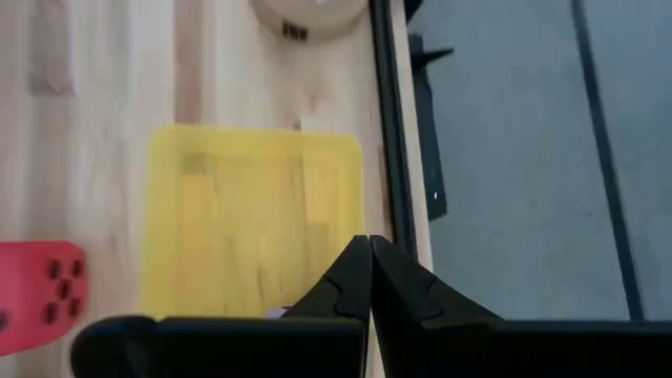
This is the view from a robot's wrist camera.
What lateral offset do the fingertips have to make up to be aligned with the red die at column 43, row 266? Report lengths in cm. -> Left by 22.9 cm
How far past the fingertips, in the pointing direction, is the red die? Report lengths in cm. -> 12.0 cm
